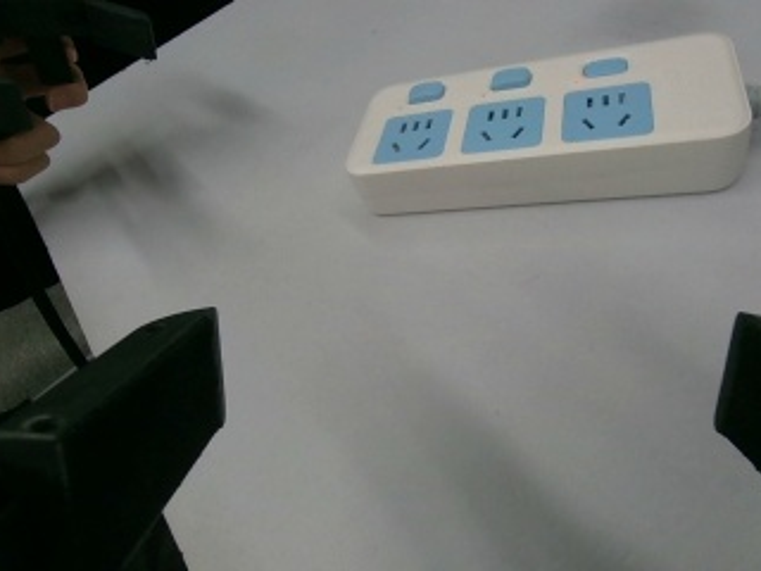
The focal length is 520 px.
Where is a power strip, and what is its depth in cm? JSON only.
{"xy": [614, 124], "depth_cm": 20.3}
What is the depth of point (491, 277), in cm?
21.5
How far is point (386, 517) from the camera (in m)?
0.170
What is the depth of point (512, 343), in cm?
19.3
